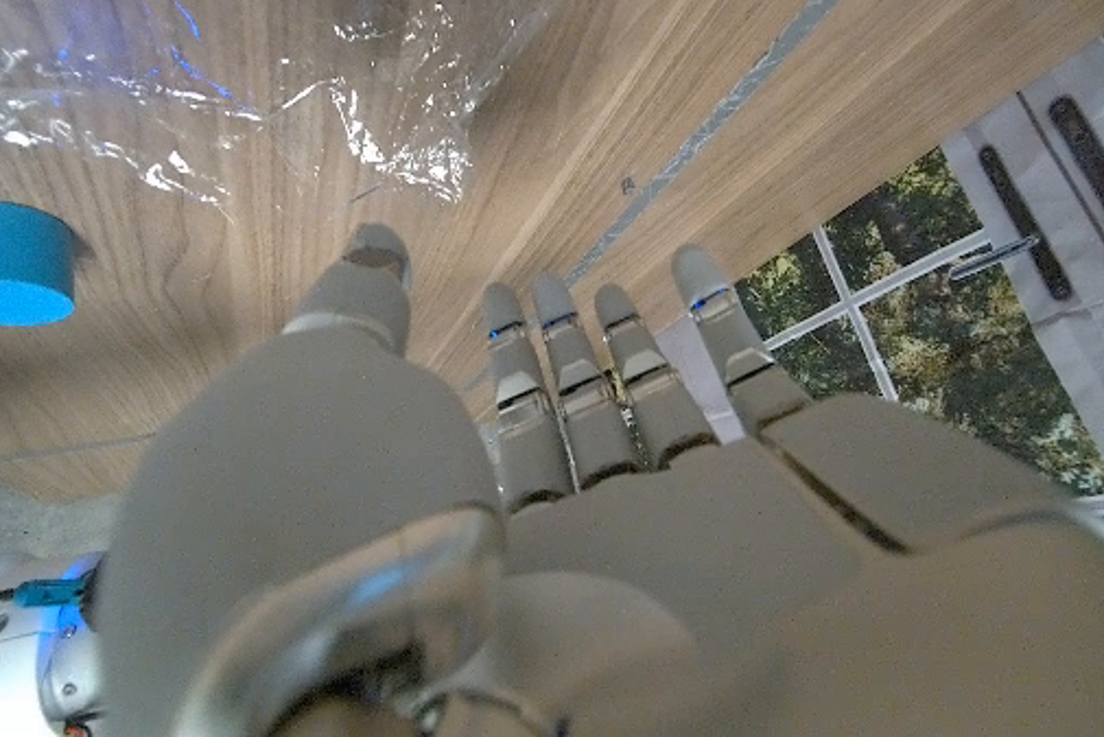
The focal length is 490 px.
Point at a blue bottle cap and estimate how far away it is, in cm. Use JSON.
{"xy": [7, 261], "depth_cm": 19.8}
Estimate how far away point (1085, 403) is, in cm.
34.8
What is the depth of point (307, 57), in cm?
18.7
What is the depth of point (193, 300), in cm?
30.4
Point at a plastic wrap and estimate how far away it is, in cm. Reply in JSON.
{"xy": [119, 82], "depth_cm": 17.4}
